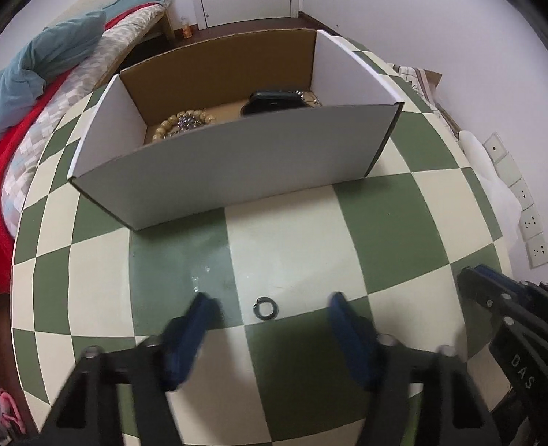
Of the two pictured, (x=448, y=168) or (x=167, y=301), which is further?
(x=448, y=168)

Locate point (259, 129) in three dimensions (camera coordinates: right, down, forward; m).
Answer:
(-0.006, -0.041, 0.092)

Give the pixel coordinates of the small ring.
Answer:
[265,307]

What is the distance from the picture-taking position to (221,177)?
116 mm

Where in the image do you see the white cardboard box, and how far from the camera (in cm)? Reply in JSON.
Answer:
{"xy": [238, 163], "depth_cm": 10.9}

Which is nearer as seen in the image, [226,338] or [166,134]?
[226,338]

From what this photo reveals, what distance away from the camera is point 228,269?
13.1 centimetres

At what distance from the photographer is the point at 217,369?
0.11 m

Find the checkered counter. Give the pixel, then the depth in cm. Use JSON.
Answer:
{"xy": [388, 222], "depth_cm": 14.2}

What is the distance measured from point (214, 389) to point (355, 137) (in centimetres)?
16.4

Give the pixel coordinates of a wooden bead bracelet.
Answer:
(179,125)

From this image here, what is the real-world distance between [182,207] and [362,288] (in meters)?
0.12

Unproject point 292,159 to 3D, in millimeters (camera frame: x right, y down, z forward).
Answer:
(10, -34, 117)

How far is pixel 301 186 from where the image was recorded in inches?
5.76

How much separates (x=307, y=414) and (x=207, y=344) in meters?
0.07

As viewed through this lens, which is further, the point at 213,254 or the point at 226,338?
the point at 213,254

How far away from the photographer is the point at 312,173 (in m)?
0.14

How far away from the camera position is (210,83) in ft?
0.55

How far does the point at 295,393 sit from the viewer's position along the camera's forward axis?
0.10 meters

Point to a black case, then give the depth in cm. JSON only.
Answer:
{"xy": [275, 102], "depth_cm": 15.0}

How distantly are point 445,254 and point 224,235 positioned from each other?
16.1 centimetres

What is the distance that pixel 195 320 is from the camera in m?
0.09
